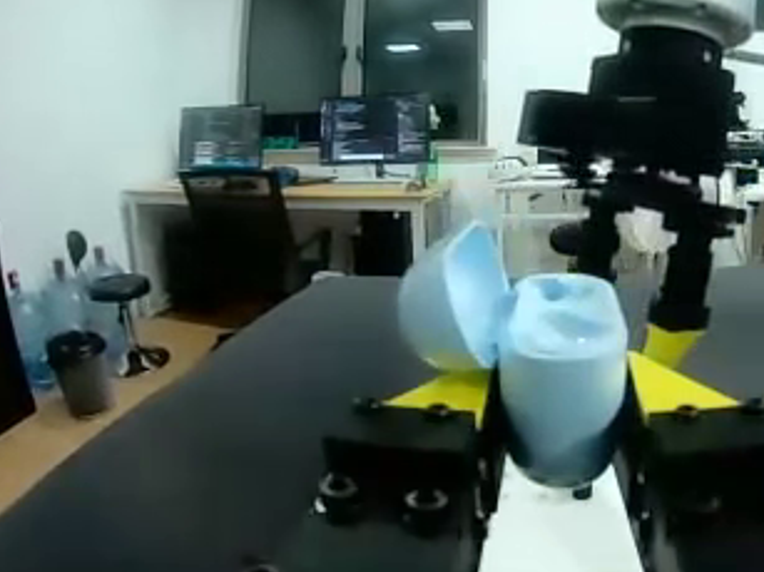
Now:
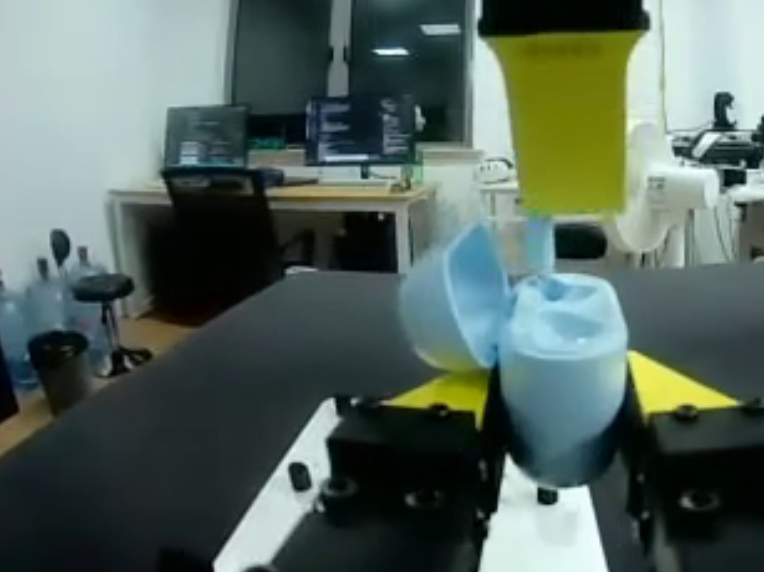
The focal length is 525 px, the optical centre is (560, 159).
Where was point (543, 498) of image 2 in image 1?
[577, 492]
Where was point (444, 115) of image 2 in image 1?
[457, 113]
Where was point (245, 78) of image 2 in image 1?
[258, 77]
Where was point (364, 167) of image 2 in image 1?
[379, 166]
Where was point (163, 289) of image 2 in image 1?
[178, 288]
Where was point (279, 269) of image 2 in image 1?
[299, 270]
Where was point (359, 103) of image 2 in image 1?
[373, 102]
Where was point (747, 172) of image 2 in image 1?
[760, 171]
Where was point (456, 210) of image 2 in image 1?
[470, 208]
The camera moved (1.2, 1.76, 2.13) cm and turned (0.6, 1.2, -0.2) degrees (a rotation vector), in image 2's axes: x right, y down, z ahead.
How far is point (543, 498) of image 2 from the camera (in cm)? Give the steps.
Match in image 1: (577, 492)
Lens distortion: too large to triangulate
Depth by eye: about 20.1 cm
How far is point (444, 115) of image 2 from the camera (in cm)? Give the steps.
Match in image 1: (457, 113)
Lens distortion: small
With the camera's turn undone = (457, 113) rotated by (-0.6, -1.2, 0.2) degrees = (446, 118)
Shift in y = 118 - 115 = 3 px, too small to triangulate
Depth by eye: about 280.8 cm
